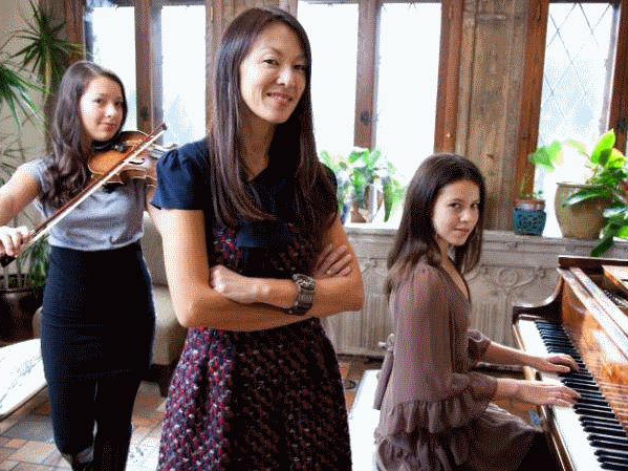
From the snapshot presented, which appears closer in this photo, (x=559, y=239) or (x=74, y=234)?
(x=74, y=234)

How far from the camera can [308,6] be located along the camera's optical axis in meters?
3.74

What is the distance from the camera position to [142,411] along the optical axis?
9.31ft

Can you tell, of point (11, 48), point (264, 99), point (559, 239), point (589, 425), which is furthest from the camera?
point (11, 48)

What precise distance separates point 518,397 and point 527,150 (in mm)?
2313

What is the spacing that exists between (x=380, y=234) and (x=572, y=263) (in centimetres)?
139

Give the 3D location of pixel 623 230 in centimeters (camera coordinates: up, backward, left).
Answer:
(3, -321, -164)

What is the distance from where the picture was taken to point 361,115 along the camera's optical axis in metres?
3.73

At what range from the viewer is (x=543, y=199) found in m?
3.32

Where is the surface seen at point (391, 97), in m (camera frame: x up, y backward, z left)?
(0.86, -3.74, -0.48)

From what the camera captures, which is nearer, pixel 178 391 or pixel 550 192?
pixel 178 391

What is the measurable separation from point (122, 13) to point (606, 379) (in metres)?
3.66

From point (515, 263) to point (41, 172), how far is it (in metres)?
2.57

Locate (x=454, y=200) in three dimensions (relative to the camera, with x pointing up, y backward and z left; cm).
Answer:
(9, -150, -35)

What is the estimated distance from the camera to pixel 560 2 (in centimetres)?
346

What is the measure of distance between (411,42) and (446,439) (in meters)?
2.78

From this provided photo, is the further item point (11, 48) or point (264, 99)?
point (11, 48)

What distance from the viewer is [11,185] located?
1.52 m

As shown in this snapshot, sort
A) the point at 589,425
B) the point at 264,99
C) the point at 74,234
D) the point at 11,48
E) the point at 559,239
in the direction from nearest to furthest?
the point at 264,99 → the point at 589,425 → the point at 74,234 → the point at 559,239 → the point at 11,48

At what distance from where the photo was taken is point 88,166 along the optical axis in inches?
64.1

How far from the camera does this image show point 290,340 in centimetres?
99

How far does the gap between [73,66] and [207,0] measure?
228 cm

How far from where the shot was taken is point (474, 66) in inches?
136
